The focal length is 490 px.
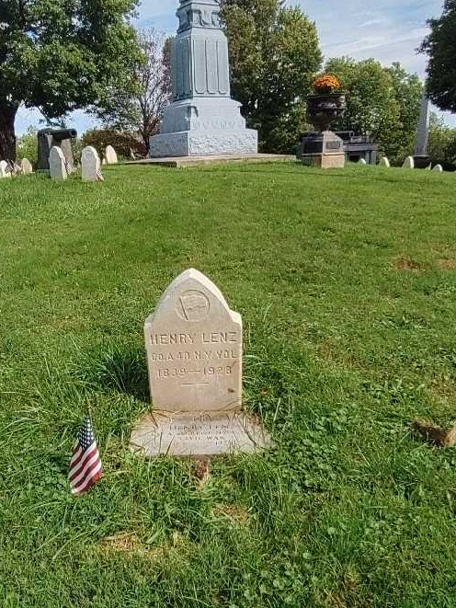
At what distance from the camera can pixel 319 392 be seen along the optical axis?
361 cm

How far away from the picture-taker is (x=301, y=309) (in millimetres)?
5153

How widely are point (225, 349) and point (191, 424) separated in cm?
58

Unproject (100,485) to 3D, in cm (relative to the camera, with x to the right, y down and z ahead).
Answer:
(-76, 109, 283)

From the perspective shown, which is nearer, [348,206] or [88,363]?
[88,363]

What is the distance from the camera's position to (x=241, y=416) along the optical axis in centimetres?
352

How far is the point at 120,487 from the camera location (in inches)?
111

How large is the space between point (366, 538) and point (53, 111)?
2138cm

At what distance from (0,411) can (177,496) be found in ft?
5.36

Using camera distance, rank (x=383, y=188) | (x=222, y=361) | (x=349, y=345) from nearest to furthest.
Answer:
(x=222, y=361), (x=349, y=345), (x=383, y=188)

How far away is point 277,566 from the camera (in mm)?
2335

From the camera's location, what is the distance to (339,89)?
16.7m

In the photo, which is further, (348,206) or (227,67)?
(227,67)

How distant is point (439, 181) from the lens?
1221cm

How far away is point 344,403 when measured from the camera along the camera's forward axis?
353 cm

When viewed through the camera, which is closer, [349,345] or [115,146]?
[349,345]

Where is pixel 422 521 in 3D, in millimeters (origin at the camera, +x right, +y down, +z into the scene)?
(1004, 1134, 2547)

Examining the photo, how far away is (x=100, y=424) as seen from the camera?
331 cm

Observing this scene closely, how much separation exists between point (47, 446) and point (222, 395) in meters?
1.25

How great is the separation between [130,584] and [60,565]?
381mm

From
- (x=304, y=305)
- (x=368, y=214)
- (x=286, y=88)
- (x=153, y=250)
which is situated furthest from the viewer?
(x=286, y=88)

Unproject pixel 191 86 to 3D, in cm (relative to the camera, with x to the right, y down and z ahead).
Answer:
(-123, -709, 1655)

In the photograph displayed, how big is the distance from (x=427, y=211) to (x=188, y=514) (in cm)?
738
